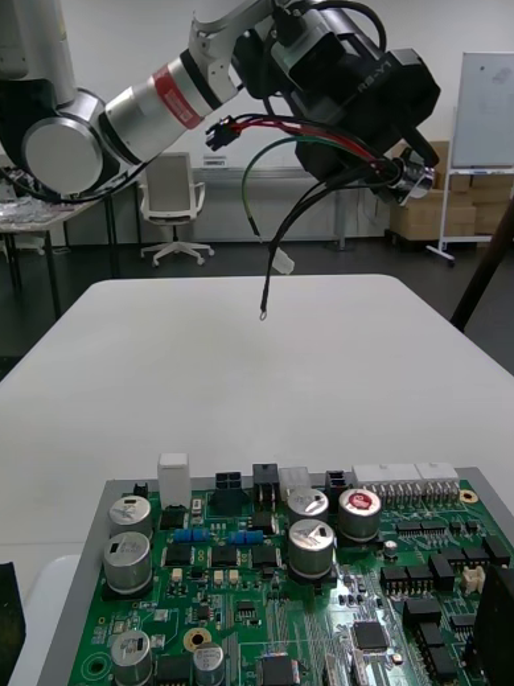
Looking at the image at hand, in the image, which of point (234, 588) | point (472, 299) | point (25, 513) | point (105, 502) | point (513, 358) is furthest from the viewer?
point (513, 358)

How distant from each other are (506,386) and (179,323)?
548mm

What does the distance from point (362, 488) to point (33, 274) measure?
451.2cm

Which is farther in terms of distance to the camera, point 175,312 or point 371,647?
point 175,312

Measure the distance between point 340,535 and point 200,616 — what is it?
0.221 ft

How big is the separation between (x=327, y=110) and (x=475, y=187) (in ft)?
16.003

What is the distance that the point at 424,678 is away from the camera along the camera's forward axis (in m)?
0.168

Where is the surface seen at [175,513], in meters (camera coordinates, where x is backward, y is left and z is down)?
(-0.239, 0.037, 0.078)

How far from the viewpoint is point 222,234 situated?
5.140 meters

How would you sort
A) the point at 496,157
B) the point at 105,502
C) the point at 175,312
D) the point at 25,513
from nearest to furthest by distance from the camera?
the point at 105,502 → the point at 25,513 → the point at 175,312 → the point at 496,157

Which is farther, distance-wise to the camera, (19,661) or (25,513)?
(25,513)

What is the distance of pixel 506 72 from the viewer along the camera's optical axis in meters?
3.948

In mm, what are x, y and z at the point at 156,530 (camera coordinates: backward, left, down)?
(-231, 44, 83)

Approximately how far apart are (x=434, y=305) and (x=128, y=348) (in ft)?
9.700

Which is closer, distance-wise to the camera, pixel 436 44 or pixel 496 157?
pixel 496 157

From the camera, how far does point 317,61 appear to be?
1.195 feet

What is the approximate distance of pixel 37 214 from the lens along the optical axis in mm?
2538

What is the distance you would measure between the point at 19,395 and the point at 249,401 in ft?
0.992

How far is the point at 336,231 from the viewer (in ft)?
16.895

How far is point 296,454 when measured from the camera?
21.55 inches

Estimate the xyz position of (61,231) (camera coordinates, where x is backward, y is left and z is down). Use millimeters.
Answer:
(-5057, 1921, -1094)

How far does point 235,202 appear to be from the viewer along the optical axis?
16.516 feet

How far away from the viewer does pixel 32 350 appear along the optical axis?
82.4 centimetres
